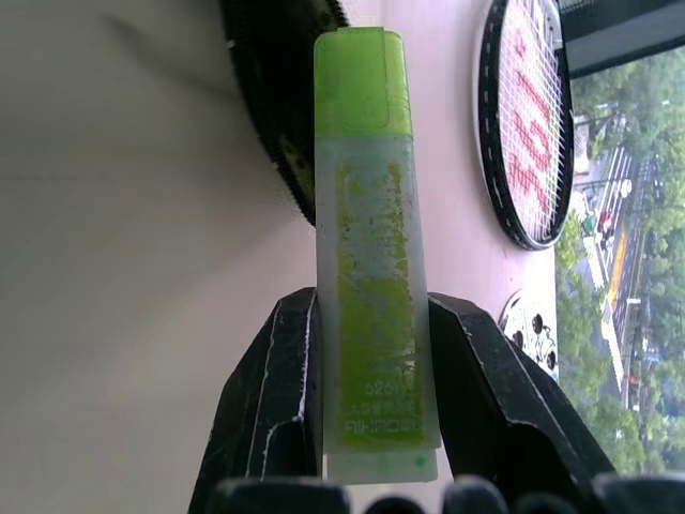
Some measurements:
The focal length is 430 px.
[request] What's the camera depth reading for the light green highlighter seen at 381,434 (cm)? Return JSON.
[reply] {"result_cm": 8.1}
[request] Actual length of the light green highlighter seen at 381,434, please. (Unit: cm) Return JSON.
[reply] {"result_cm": 10.3}
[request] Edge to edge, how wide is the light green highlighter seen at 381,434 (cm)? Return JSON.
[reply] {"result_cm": 2.3}
